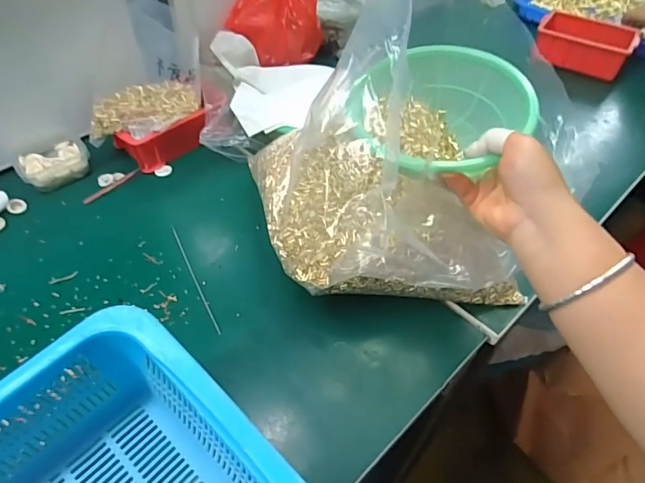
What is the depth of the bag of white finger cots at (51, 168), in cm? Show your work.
Endpoints: (19, 176), (88, 153)
True span ~ 9.6 cm
Span in pixels = sqrt((88 - 19)**2 + (176 - 153)**2) = 73 px
Focal length ~ 450 px
Distance from the camera = focal length * true span / span in pixels = 450 * 9.6 / 73 = 59.2 cm
